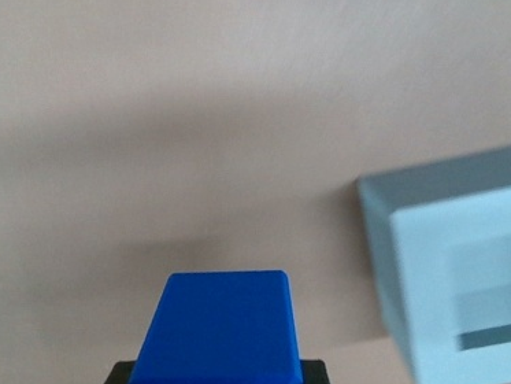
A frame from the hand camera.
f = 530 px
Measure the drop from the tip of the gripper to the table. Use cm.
15.1 cm.
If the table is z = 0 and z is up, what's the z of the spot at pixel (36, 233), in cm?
0.0 cm.
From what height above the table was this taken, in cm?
29.1 cm.
